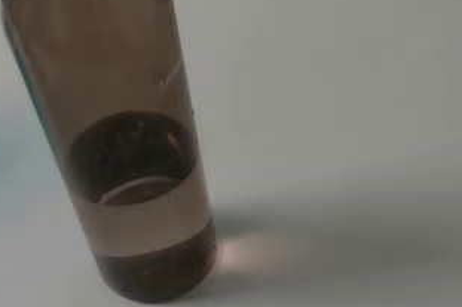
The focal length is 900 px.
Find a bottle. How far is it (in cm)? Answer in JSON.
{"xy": [129, 177], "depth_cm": 37.3}
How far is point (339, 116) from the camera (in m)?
0.530
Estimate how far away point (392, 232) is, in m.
0.472
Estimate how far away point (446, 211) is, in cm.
48.1
